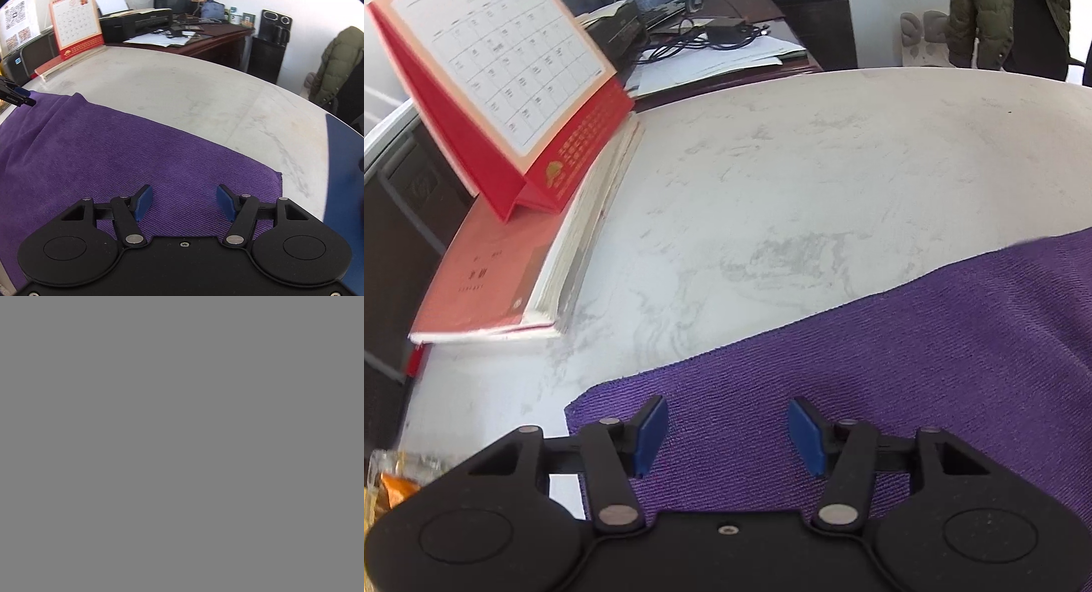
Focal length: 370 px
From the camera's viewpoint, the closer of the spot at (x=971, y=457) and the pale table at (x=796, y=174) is the spot at (x=971, y=457).
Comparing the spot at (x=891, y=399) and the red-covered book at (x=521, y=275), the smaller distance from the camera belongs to the spot at (x=891, y=399).
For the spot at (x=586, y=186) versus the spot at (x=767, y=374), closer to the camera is the spot at (x=767, y=374).
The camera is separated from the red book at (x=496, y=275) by 24.5 cm.
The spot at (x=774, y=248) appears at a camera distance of 22.5 cm.
